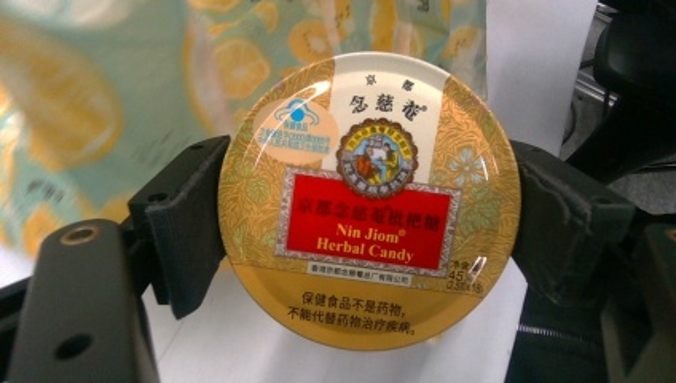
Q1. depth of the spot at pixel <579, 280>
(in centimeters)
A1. Looks like 7 centimeters.

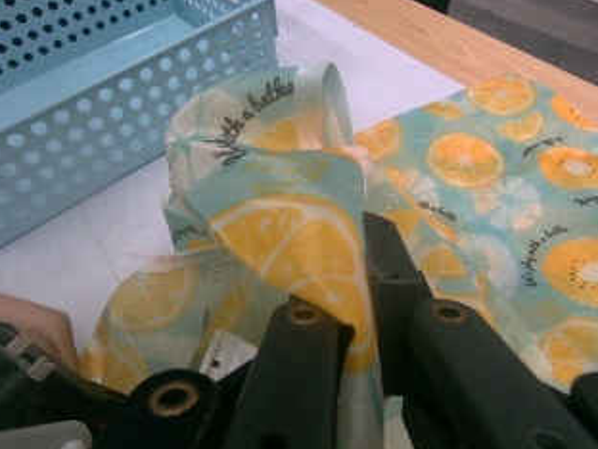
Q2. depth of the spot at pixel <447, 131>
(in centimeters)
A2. Looks like 30 centimeters.

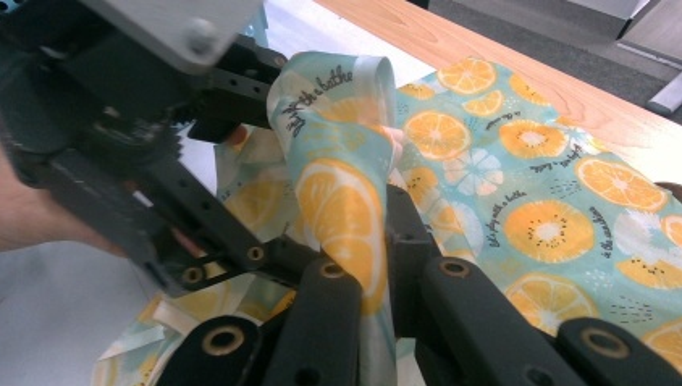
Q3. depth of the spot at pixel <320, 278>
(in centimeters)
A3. Looks like 7 centimeters.

